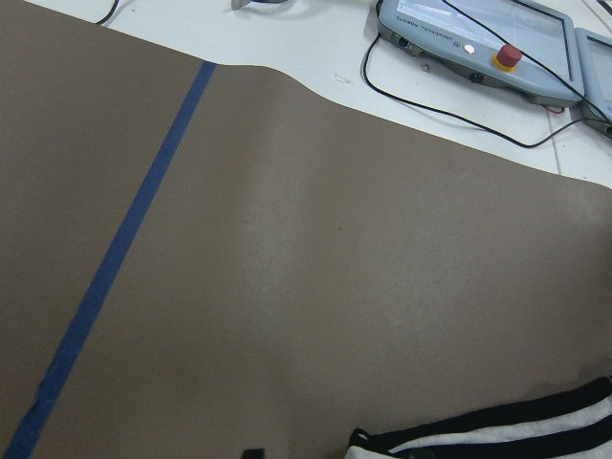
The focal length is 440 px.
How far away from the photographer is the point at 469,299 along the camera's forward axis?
287 millimetres

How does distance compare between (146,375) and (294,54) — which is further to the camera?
(294,54)

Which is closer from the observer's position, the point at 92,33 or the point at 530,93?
the point at 92,33

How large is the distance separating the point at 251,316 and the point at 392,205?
0.429 feet

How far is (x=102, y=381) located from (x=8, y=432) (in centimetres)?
4.1

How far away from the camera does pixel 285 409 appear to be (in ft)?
0.734

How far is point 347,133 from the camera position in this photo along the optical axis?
1.113ft

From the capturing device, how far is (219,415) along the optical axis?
0.214 metres

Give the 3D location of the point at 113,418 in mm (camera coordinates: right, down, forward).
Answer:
(-88, 85, 202)

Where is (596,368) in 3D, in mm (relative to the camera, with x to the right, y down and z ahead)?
(186, 87, 283)

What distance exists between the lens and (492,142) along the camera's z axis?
552mm

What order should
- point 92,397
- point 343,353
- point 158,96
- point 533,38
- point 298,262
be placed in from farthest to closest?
point 533,38 > point 158,96 > point 298,262 > point 343,353 > point 92,397

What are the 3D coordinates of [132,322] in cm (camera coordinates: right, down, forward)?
(-8.9, 4.6, 22.7)

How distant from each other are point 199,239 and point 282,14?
436 millimetres

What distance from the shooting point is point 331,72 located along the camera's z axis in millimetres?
545

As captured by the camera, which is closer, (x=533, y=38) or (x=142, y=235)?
(x=142, y=235)

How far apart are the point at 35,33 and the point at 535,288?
1.288 feet

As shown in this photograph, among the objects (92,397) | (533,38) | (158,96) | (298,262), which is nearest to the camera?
(92,397)

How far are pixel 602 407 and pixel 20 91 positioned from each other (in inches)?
16.26

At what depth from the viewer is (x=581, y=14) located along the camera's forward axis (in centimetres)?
80.4

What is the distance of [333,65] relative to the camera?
55.3cm

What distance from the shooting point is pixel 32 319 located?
215mm

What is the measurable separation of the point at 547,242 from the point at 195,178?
0.258 metres
